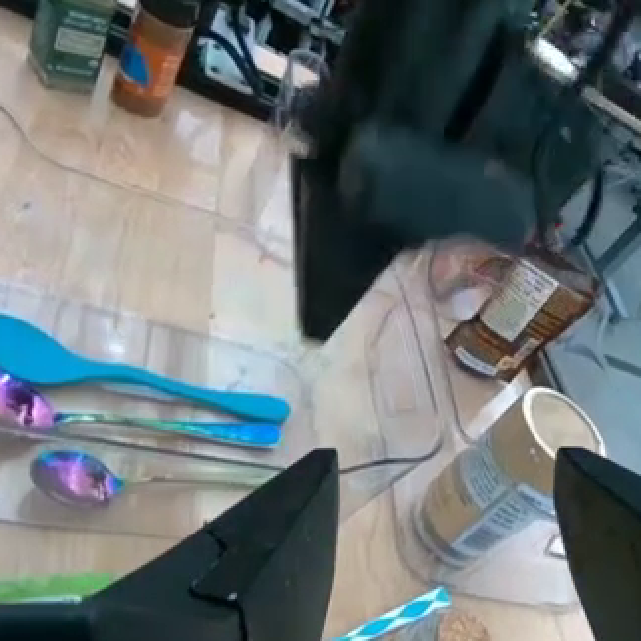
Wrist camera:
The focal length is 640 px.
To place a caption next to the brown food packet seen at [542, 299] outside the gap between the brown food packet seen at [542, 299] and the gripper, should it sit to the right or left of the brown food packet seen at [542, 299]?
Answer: right
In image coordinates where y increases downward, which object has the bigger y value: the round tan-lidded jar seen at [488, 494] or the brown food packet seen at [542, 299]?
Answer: the round tan-lidded jar
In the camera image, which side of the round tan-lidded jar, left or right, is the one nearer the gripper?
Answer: left
